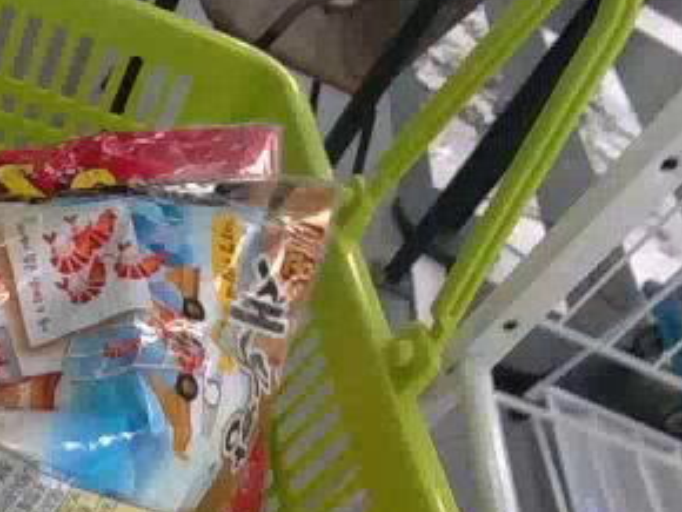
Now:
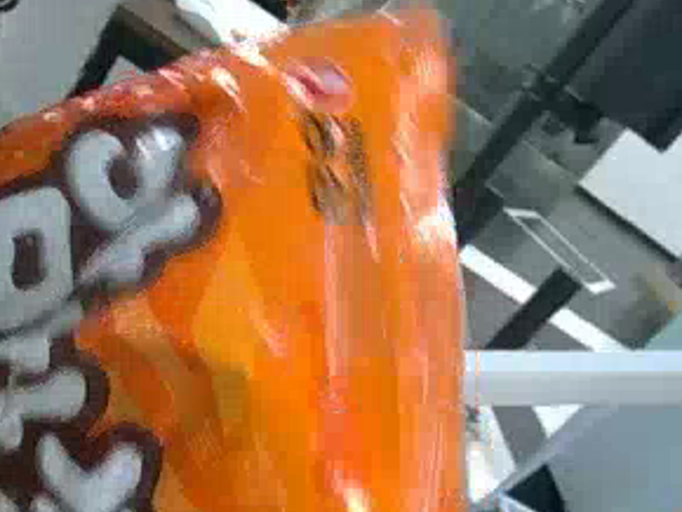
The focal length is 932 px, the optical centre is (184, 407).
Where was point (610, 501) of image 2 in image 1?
out of view
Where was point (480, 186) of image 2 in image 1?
out of view
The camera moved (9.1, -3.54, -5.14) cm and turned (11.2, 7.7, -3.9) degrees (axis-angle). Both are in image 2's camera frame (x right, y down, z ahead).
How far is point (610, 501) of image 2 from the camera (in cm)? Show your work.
Match in image 1: out of view, so can't triangulate
Depth by eye ≈ 213.9 cm
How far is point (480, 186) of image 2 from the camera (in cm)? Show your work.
Match in image 1: out of view, so can't triangulate
Depth by eye ≈ 187.9 cm
